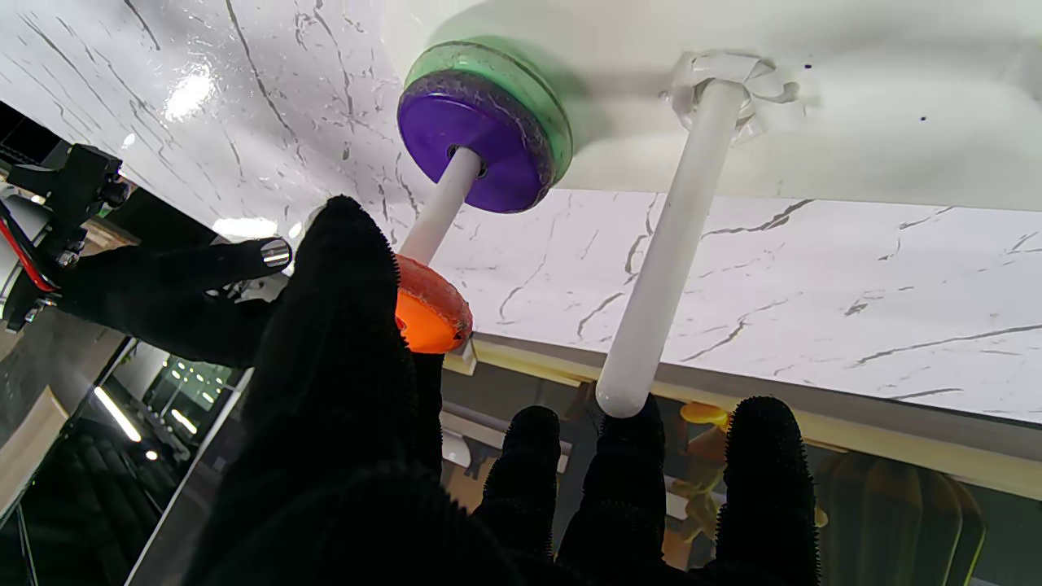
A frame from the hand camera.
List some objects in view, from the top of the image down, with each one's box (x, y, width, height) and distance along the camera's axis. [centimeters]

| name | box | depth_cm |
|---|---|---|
| white peg stand | [383, 0, 659, 418] | 9.6 |
| green ring | [405, 41, 168, 143] | 12.5 |
| purple ring | [398, 70, 156, 143] | 13.2 |

